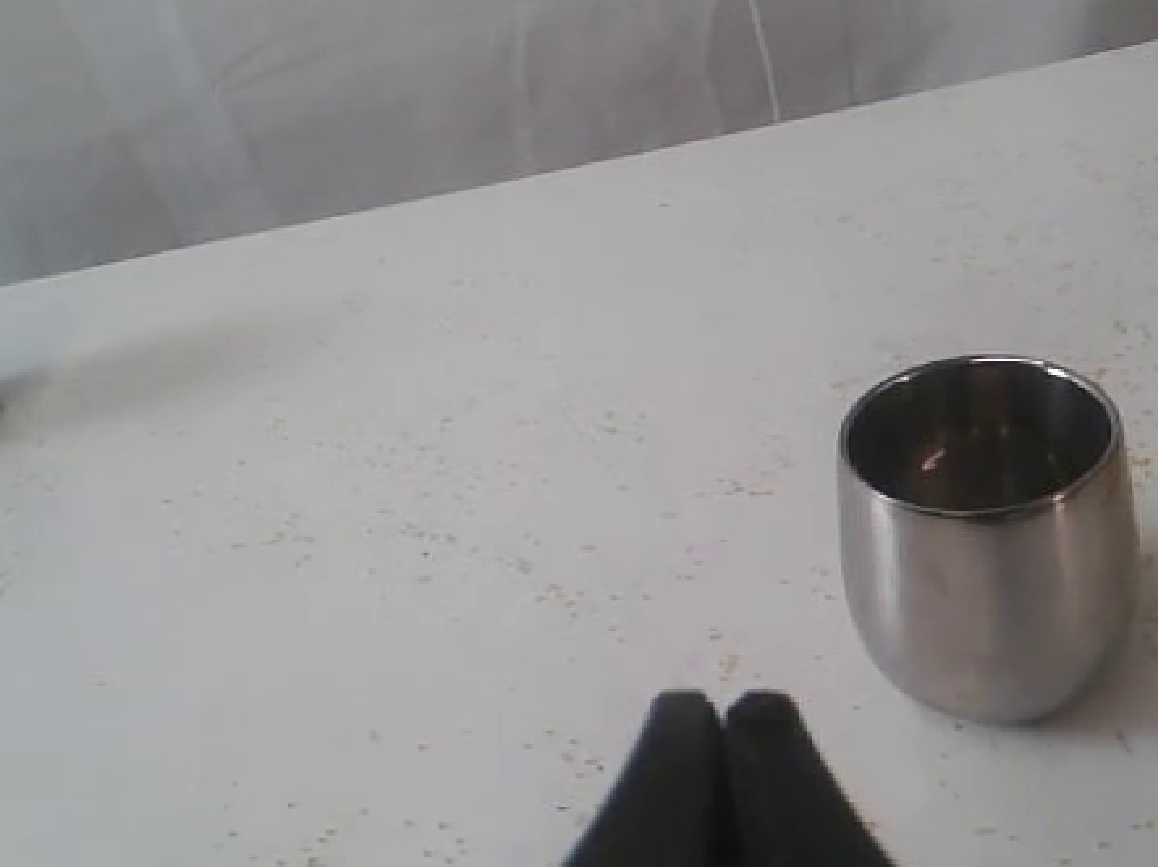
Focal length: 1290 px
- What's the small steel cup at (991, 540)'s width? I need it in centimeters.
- roughly 6.9 cm
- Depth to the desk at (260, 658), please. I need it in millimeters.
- I'd say 397 mm.
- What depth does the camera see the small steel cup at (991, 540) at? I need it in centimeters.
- Roughly 28.2 cm from the viewpoint.
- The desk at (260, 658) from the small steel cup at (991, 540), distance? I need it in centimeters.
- roughly 23.3 cm
